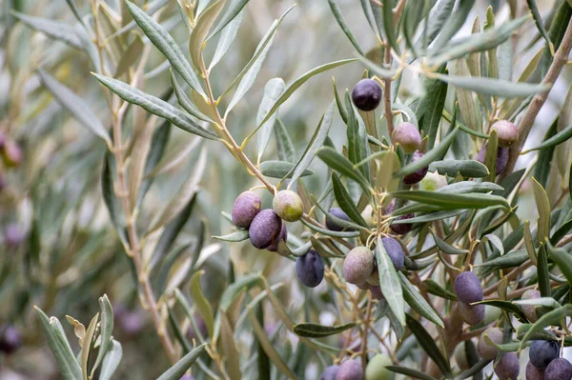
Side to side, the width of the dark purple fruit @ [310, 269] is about 0.014 m.
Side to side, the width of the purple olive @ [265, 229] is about 0.014 m.
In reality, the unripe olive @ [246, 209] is 0.012 m wide.
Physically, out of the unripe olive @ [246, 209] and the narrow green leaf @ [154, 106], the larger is the narrow green leaf.
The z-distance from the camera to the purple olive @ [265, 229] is 0.458 m.
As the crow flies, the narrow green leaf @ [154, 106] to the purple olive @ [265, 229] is 0.079 m.
